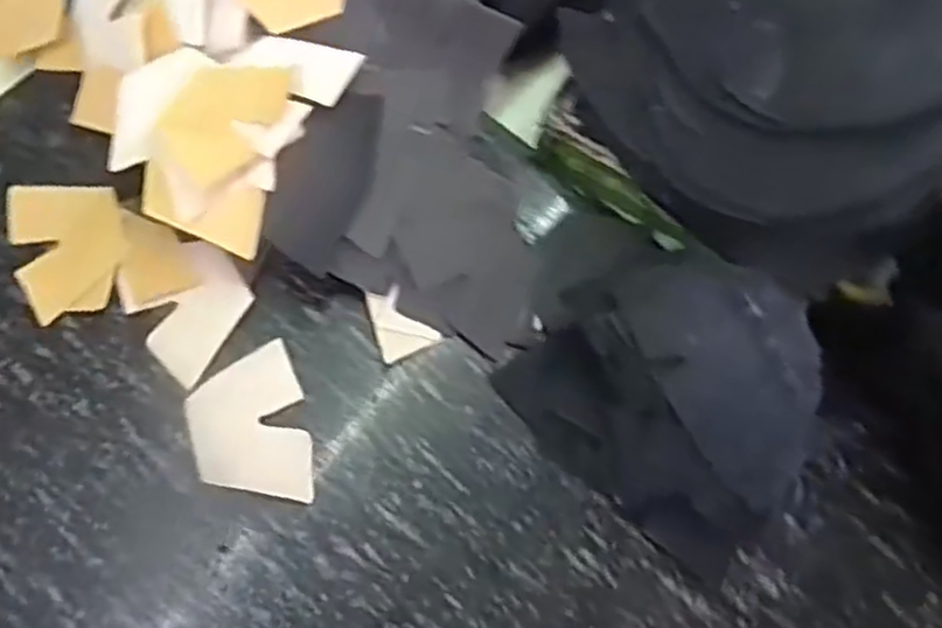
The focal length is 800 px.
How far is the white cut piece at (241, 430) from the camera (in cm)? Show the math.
Endpoints: (277, 339), (277, 498)
Actual size ≈ 7.9 cm
Size in the image = 498 − 339 = 159 px
Depth = focal length × actual size ÷ size in the image = 800 × 7.9 ÷ 159 = 39.7 cm
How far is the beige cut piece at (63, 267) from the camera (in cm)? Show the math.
Endpoints: (45, 186), (45, 326)
Actual size ≈ 7.5 cm
Size in the image = 326 − 186 = 140 px
Depth = focal length × actual size ÷ size in the image = 800 × 7.5 ÷ 140 = 42.9 cm
